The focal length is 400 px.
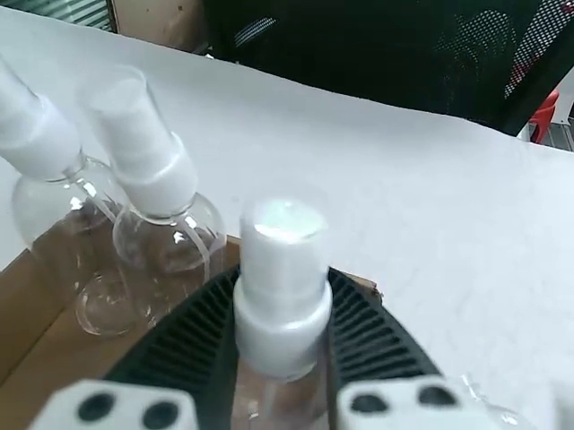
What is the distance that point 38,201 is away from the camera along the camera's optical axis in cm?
15.2

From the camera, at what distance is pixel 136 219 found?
0.144 metres

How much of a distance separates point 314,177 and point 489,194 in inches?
6.04

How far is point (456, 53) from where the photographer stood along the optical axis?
0.497m

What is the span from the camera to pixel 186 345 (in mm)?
96

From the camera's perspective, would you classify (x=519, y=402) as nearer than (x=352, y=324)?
No

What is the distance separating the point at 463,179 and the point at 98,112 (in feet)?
1.053

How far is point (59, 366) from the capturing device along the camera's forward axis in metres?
0.200

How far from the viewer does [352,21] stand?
522mm

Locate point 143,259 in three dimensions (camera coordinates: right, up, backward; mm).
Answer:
(-56, -16, -151)

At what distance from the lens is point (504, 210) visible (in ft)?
1.109

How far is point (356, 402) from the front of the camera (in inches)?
2.94

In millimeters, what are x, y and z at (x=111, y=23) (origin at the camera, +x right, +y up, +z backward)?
(-626, 659, -1391)

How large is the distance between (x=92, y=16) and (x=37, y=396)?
1435 mm

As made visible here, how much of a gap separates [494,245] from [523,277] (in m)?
0.030

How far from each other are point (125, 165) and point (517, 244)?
29.6 cm

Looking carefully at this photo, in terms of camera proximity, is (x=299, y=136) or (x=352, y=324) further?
(x=299, y=136)

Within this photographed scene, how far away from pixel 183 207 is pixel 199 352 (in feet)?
0.187

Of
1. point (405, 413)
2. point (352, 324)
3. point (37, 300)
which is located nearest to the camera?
point (405, 413)

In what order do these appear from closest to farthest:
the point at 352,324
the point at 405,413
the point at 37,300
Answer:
the point at 405,413 → the point at 352,324 → the point at 37,300

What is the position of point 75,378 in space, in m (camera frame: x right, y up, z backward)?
(-0.106, -0.079, -0.197)

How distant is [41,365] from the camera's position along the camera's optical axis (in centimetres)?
19.9

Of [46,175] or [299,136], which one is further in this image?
[299,136]
